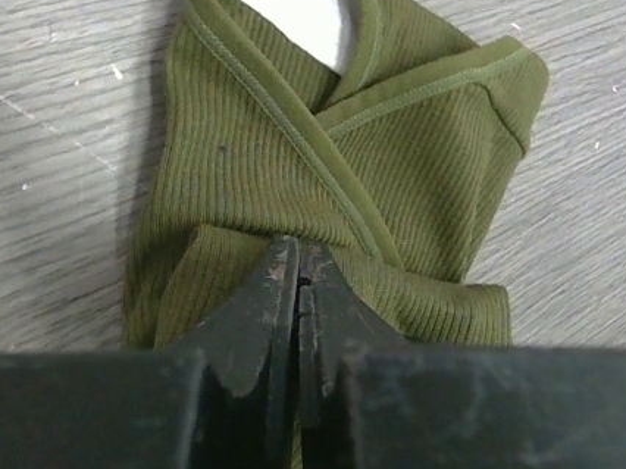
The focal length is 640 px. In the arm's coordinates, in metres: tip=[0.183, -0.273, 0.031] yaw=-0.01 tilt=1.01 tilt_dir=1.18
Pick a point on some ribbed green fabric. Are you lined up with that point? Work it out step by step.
Ribbed green fabric: pixel (359, 162)
Spot straight below the gripper: (256, 251)
Offset right in the image ≈ 0.026 m
Offset up in the image ≈ 0.023 m
Image right, in the arm's axes = (cos(yaw), sin(yaw)) = (cos(-0.01), sin(-0.01)) = (1.000, -0.010)
Image up, in the arm's axes = (-sin(yaw), cos(yaw)) = (0.010, 1.000)
Move = offset right × image right + offset up × image up = 0.026 × (1.000, -0.010) + 0.023 × (0.010, 1.000) = (0.026, 0.023) m
Goal = tip + move = (0.183, -0.273) + (0.026, 0.023) = (0.209, -0.250) m
Distance to move = √(0.026² + 0.023²) = 0.035 m
Lined up (within 0.02 m)? 0.035 ≥ 0.02, so no
